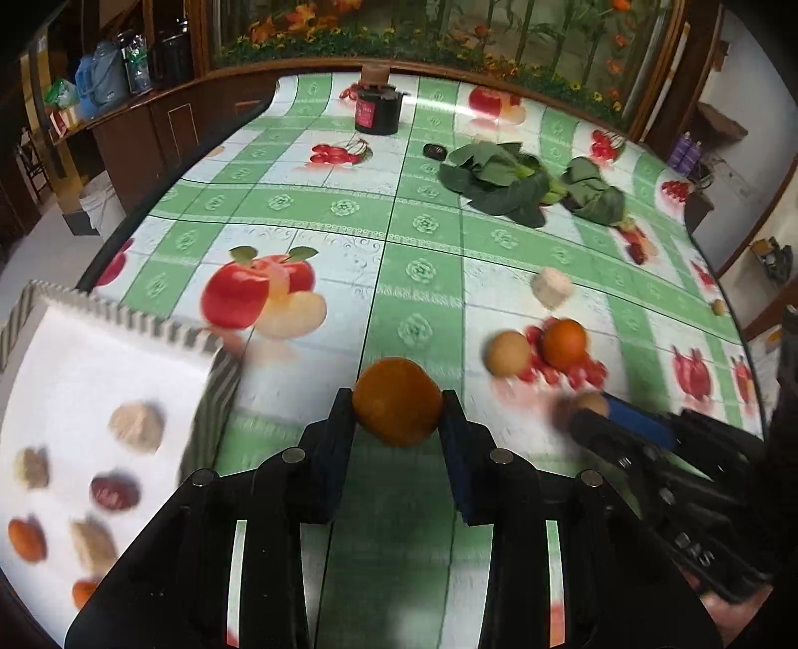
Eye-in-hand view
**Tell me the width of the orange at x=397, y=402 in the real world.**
33 mm

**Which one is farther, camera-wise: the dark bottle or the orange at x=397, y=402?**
the dark bottle

